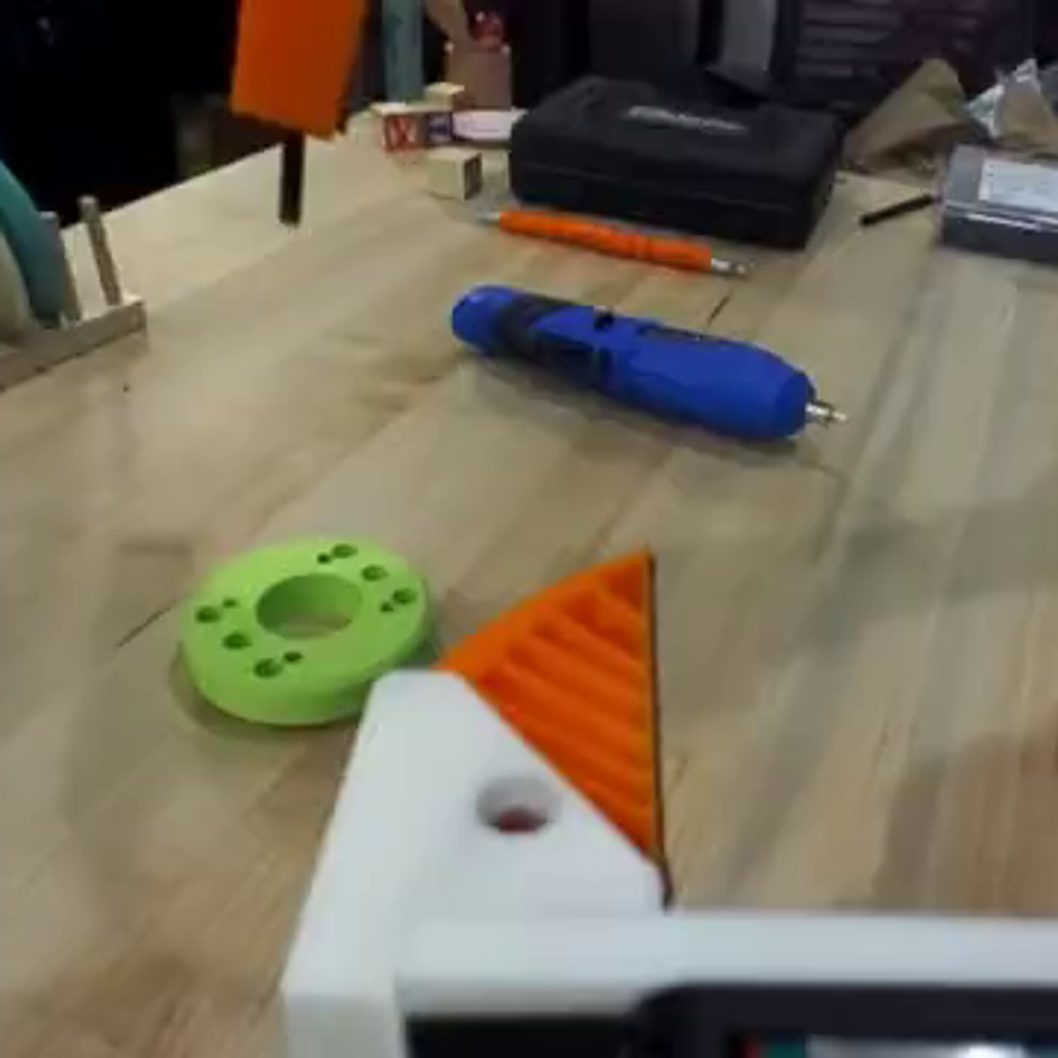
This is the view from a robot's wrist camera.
The blue screwdriver at (639,360): how wide? Answer: Just about 4.8cm.
Work out how far the blue screwdriver at (639,360) is from the camera's viewpoint. Answer: I'd estimate 55.5cm.
If you measured the blue screwdriver at (639,360) with a tape, what would you get along its longest side? Answer: Around 22.1cm long.
